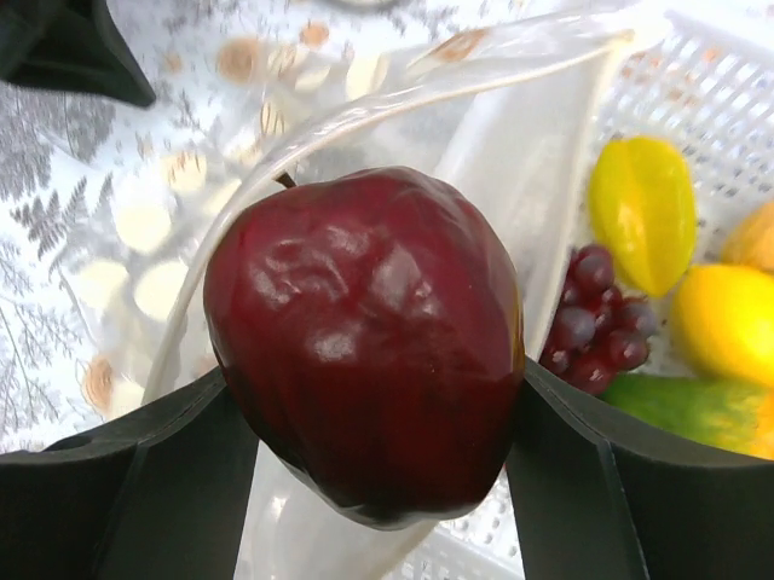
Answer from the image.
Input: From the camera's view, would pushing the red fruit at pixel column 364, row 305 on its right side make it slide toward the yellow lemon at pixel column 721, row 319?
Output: no
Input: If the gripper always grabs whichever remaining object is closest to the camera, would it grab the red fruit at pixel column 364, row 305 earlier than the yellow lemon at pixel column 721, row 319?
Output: yes
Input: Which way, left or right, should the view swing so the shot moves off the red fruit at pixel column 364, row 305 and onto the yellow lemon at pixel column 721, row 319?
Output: right
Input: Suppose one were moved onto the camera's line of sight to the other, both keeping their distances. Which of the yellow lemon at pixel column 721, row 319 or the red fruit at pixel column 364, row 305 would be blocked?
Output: the yellow lemon
